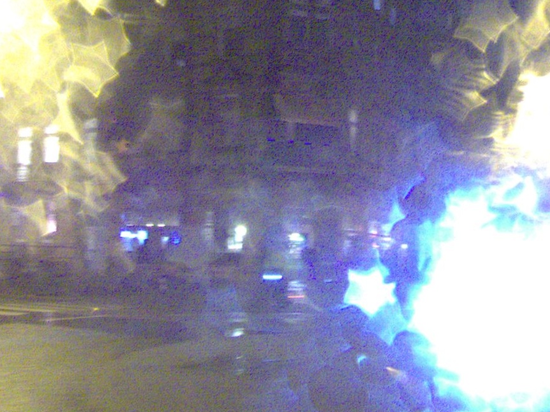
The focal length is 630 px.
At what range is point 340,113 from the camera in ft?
83.8

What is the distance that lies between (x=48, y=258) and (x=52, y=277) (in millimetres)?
5031

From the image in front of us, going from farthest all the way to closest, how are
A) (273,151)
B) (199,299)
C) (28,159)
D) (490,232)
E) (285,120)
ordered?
(490,232)
(28,159)
(285,120)
(273,151)
(199,299)

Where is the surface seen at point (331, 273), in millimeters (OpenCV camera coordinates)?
(2176, 2511, 24066)

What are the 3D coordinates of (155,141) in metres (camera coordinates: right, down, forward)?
(-5.14, -2.64, 26.99)

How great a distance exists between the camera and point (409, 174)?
3451cm

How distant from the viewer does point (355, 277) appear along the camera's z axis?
1053 inches

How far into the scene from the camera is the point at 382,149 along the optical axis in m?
30.6

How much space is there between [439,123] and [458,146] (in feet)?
31.3

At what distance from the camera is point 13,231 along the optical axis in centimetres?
3142

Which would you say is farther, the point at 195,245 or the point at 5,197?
the point at 5,197

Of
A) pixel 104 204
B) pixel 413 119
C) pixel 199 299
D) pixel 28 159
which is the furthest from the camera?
pixel 413 119

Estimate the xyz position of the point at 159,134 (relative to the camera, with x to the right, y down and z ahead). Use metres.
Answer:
(-4.95, -2.97, 27.01)

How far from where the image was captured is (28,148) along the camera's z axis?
101ft

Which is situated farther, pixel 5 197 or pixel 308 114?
pixel 5 197

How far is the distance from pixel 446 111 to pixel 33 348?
1482 inches

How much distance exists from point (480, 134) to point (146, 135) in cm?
3415

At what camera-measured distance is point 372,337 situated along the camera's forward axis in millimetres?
9540

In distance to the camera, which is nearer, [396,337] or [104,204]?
[396,337]

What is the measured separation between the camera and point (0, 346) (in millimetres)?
8853

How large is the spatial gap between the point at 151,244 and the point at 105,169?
4301mm

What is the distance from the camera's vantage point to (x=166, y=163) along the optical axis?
26576 millimetres

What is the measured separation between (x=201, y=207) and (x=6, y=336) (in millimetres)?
16009
